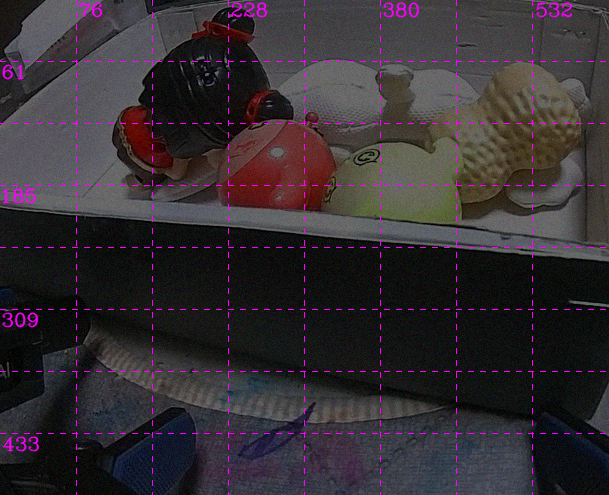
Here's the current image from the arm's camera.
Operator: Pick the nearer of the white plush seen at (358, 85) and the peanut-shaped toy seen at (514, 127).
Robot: The peanut-shaped toy.
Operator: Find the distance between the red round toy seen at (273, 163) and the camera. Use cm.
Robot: Approx. 19.5 cm.
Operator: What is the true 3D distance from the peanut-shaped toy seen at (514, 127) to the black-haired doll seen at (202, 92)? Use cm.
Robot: Approx. 13.1 cm.
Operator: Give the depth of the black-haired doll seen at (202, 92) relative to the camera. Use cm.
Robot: Approx. 22.3 cm.
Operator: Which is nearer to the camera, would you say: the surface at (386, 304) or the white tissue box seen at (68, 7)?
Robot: The surface at (386, 304).
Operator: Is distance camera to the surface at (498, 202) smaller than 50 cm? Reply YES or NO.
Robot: YES.
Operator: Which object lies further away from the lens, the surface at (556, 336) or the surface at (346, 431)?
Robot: The surface at (346, 431).
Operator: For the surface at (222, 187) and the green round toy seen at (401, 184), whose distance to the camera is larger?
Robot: The surface at (222, 187).
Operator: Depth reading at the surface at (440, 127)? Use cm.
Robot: Approx. 20.3 cm.
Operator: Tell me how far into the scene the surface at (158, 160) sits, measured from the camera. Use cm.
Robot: Approx. 25.3 cm.
